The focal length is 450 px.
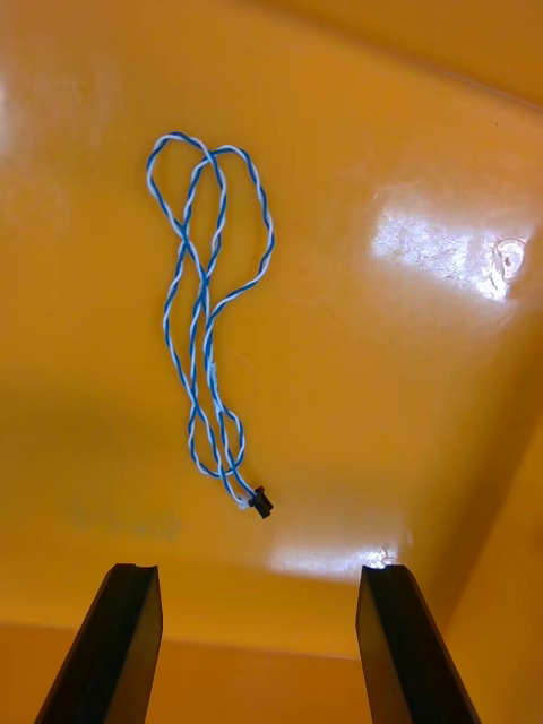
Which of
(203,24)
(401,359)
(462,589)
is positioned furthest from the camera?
(462,589)

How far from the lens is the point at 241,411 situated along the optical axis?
18.4cm

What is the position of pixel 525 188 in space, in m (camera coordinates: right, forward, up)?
(0.103, 0.172, 0.068)

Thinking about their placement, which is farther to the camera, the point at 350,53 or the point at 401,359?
the point at 401,359

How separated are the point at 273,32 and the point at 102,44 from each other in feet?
0.185

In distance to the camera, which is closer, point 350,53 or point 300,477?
point 350,53

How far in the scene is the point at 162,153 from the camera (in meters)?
0.154

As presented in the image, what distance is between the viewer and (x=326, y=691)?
8.40 inches

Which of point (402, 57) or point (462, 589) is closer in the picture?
point (402, 57)

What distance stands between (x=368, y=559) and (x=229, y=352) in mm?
124

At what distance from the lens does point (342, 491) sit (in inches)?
7.94

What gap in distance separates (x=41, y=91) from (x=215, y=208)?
0.220ft

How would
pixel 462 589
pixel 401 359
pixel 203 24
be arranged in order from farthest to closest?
pixel 462 589 → pixel 401 359 → pixel 203 24

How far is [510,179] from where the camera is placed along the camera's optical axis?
17.1 cm

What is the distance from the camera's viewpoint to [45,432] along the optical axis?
0.177m

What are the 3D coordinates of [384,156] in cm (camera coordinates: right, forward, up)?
(4.5, 16.3, 7.5)

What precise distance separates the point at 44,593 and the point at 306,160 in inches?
8.40

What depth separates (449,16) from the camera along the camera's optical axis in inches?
5.85

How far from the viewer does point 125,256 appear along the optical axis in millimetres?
162

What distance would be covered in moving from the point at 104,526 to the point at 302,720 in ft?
0.409

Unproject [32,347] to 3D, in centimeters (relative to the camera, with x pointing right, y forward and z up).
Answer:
(-8.7, 16.7, 0.5)

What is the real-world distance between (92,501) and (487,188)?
0.203m

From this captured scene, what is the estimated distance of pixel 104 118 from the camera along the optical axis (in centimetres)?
14.9
